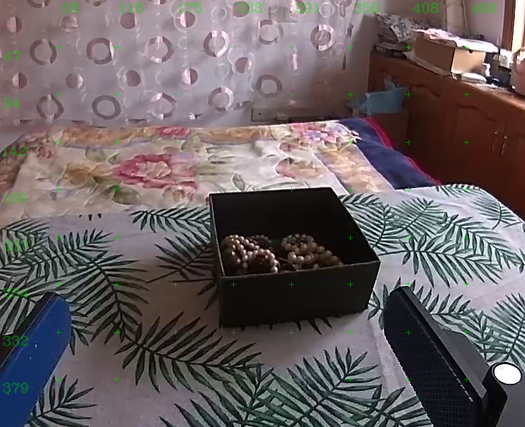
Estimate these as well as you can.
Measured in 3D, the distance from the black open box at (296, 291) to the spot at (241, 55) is 1.99m.
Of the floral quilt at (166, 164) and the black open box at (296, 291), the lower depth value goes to the black open box.
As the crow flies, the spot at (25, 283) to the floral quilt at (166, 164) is 0.95m.
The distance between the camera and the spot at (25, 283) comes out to 0.33m.
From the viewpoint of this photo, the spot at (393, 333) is 0.11m away.
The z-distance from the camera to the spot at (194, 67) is 2.01m.
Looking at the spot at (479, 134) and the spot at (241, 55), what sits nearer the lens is the spot at (479, 134).
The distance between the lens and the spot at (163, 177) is 1.15m.
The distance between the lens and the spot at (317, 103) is 2.27m.
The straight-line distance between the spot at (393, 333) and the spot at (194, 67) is 2.12m.
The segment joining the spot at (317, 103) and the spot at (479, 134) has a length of 1.05m.
